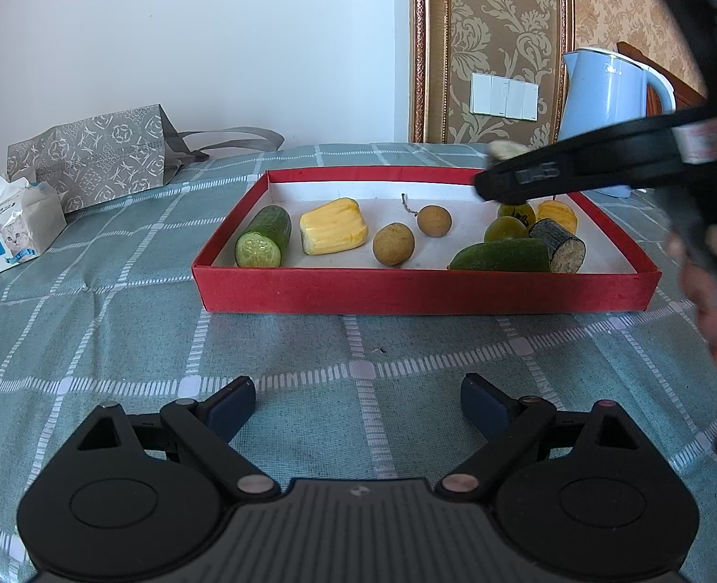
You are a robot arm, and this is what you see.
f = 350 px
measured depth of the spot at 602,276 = 175 mm
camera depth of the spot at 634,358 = 165 mm
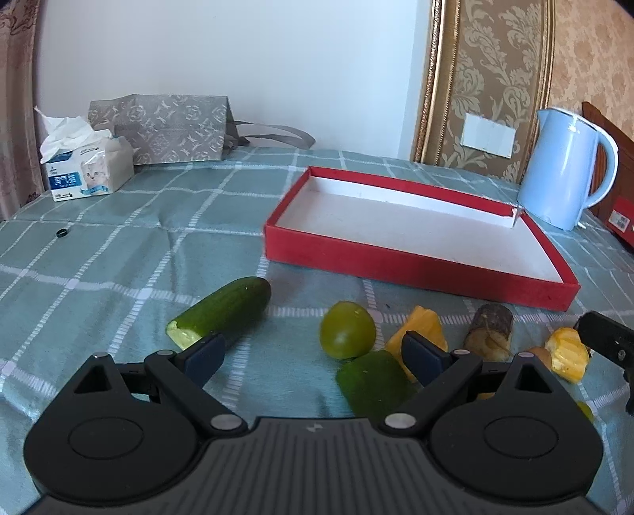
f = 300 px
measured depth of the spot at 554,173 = 408 mm
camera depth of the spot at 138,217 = 302 mm
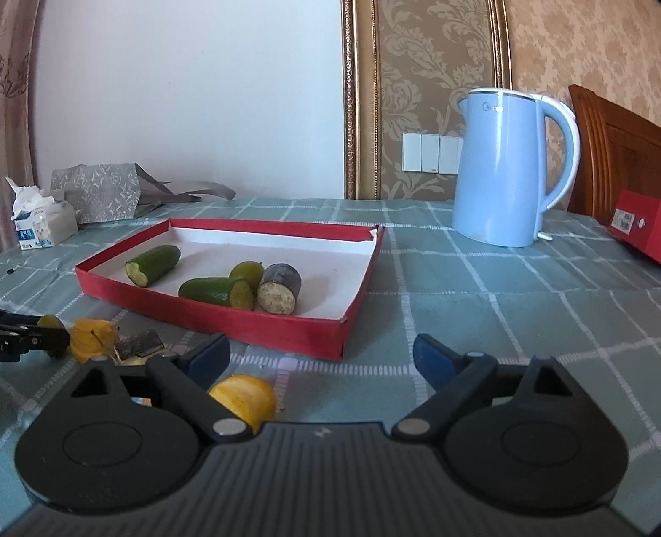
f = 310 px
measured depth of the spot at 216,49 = 654 mm
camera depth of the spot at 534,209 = 389 mm
